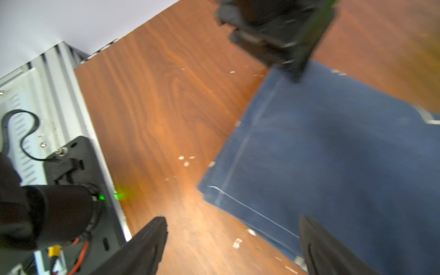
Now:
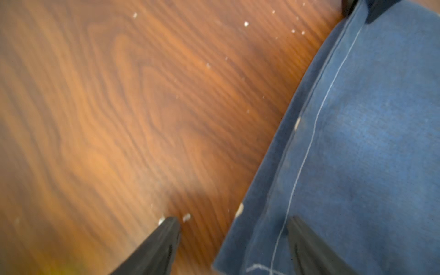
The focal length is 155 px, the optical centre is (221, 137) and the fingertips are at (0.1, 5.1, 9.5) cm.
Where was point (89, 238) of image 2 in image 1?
[152, 159]
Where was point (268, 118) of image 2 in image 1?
[236, 115]
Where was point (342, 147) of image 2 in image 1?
[264, 136]
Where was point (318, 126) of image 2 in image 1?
[252, 126]
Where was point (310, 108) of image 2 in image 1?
[246, 118]
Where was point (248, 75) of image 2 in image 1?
[230, 95]
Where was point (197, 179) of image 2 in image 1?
[199, 140]
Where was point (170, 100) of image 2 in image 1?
[192, 105]
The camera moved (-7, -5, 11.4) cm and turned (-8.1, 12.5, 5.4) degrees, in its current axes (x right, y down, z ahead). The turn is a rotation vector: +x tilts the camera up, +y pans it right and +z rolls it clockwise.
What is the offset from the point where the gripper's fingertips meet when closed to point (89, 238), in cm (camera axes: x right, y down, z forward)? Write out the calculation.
Same point in image 1: (152, 159)
Lens distortion: small
Corrected for the turn = (152, 159) rotated by (8.1, -12.5, -5.4) degrees = (109, 147)
Parallax in y = 147 - 238 = -91 px
Pixels from centre = 147 - 137 = 10 px
Depth = (focal length * move down - pixels from centre * move ahead) / parallax = (155 * (-5) - 10 * 11.4) / (-91) = (-775 - 114) / (-91) = -889 / (-91) = 9.8 cm
Right of the camera ~ -8.4 cm
Down from the camera ~ 6.0 cm
Offset = (right, down, depth) - fingertips = (-8.4, 6.0, 9.8) - (0.1, 5.1, 9.5) = (-8.5, 0.9, 0.3) cm
If I closed now, would that point be between the fingertips? no
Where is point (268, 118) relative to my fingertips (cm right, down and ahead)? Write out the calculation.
Same point in image 1: (236, 115)
Lens distortion: small
Corrected for the turn = (236, 115) rotated by (8.1, -12.5, -5.4) degrees = (199, 92)
Parallax in x = 199 - 268 = -69 px
Pixels from centre = 199 - 221 = -22 px
Depth = (focal length * move right - pixels from centre * move ahead) / parallax = (155 * (-7) - (-22) * 11.4) / (-69) = (-1085 - (-250.8)) / (-69) = -834.2 / (-69) = 12.1 cm
Right of the camera = (x - centre x) * depth / focal length = (268 - 221) * 12.1 / 155 = 3.7 cm
Down from the camera = (y - centre y) * depth / focal length = (118 - 137) * 12.1 / 155 = -1.5 cm
Offset = (right, down, depth) - fingertips = (3.7, -1.5, 12.1) - (0.1, 5.1, 9.5) = (3.6, -6.6, 2.6) cm
If I closed now, would that point be between the fingertips? no
